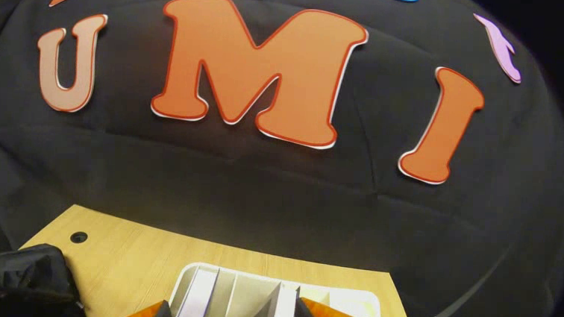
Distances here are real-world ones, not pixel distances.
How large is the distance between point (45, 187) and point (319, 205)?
0.906m

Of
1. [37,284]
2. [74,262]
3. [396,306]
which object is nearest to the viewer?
[37,284]

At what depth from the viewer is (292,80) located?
42.2 cm

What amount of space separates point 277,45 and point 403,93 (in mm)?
255

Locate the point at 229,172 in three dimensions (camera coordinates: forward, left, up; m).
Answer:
(0.512, 0.113, -0.034)

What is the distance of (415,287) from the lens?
66.0cm

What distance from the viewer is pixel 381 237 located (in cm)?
57.0

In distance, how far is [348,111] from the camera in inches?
17.54

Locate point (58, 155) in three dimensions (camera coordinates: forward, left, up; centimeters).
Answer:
(48.6, 64.4, 5.5)

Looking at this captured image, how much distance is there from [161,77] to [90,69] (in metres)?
0.198

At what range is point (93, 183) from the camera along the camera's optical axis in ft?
1.746

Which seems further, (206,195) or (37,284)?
(206,195)

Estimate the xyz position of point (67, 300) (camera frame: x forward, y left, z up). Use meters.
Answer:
(0.220, 0.370, -0.269)

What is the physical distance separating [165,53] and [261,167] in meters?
0.337

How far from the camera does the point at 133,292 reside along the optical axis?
36.6 cm

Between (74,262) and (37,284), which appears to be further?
(74,262)

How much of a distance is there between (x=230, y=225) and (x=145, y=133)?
1.101 ft

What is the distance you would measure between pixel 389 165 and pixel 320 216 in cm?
21.1

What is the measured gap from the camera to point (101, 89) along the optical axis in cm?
42.0

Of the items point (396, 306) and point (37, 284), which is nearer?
point (37, 284)

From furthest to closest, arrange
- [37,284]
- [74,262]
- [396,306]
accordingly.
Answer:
[396,306] > [74,262] > [37,284]

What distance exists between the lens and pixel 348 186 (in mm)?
513

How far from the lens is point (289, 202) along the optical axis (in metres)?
0.537
